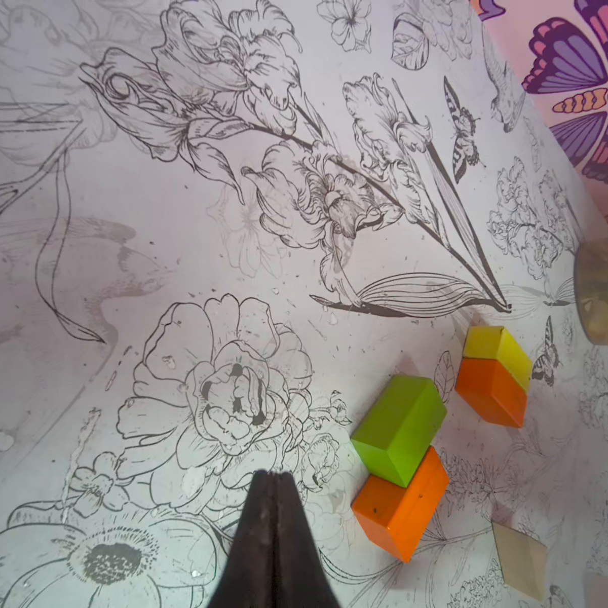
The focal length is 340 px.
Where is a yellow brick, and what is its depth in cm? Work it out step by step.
Pixel: (497, 348)
Edge pixels: (467, 333), (531, 369)
Size in pixels = √((531 - 467)² + (369 - 333)²) = 73 px
Actual size ≈ 6.6 cm
Distance = focal length × actual size / size in pixels = 340 × 6.6 / 73 = 30.7 cm
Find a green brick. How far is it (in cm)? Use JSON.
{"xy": [398, 426], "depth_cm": 21.1}
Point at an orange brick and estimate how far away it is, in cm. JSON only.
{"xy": [401, 505], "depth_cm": 20.3}
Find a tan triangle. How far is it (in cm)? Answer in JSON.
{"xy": [520, 558], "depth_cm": 29.4}
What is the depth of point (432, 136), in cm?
30.9
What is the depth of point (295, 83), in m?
0.224
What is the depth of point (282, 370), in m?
0.200
